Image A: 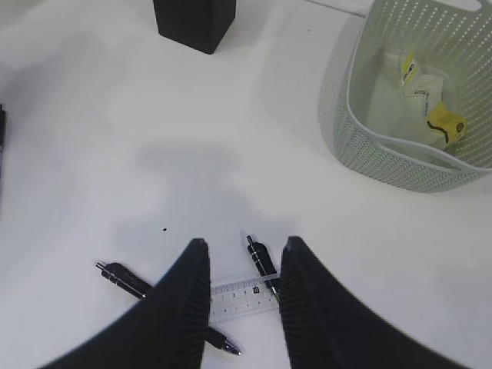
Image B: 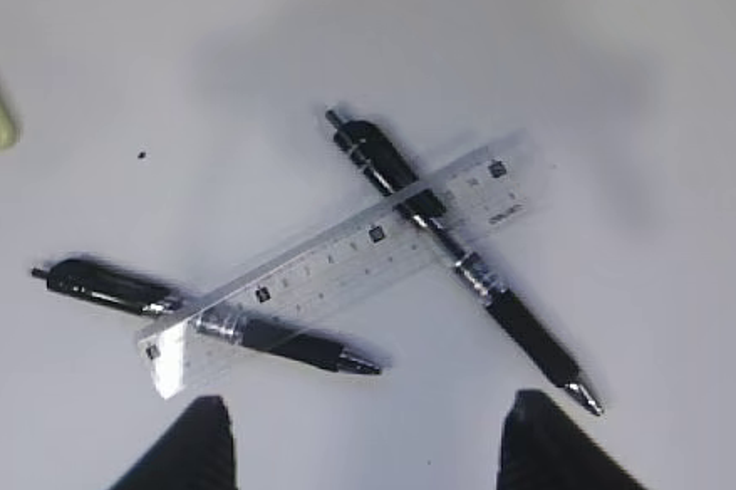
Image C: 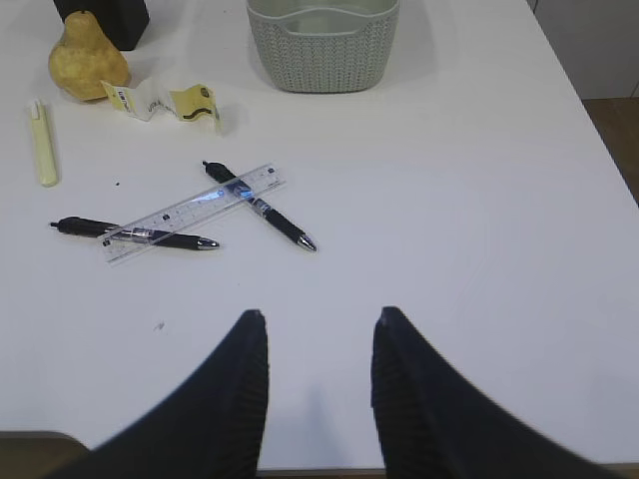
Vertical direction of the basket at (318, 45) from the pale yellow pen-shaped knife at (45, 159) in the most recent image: up
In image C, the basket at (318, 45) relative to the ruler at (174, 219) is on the right.
